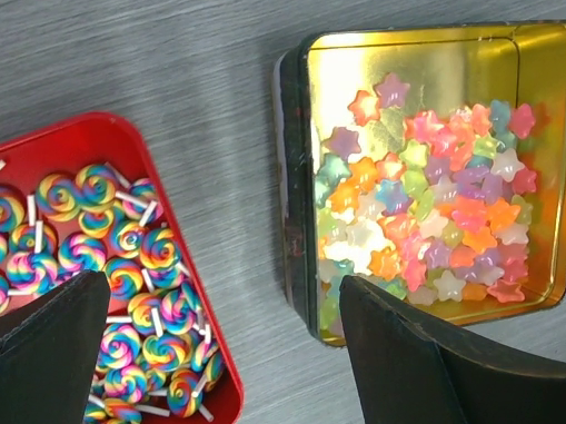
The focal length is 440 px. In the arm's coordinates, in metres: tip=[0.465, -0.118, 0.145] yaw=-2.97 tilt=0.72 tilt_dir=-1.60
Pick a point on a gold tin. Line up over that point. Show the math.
Gold tin: at (532, 62)
Going straight down, the gripper lands at: (188, 220)
Error right in the picture ~ 0.212 m
Error up in the picture ~ 0.098 m
Picture right, in the arm's axes = (cos(yaw), sin(yaw)) = (cos(-2.97), sin(-2.97)) = (-0.985, -0.171)
Picture up, in the arm's axes = (-sin(yaw), cos(yaw)) = (0.171, -0.985)
Move = error right * picture right + error up * picture up = 0.212 * (-0.985, -0.171) + 0.098 * (0.171, -0.985) = (-0.192, -0.133) m
Goal = tip + move = (0.465, -0.118) + (-0.192, -0.133) = (0.273, -0.251) m
Length of the move = sqrt((-0.192)**2 + (-0.133)**2) = 0.234 m
Already lined up (within 0.02 m)? 0.234 >= 0.02, so no
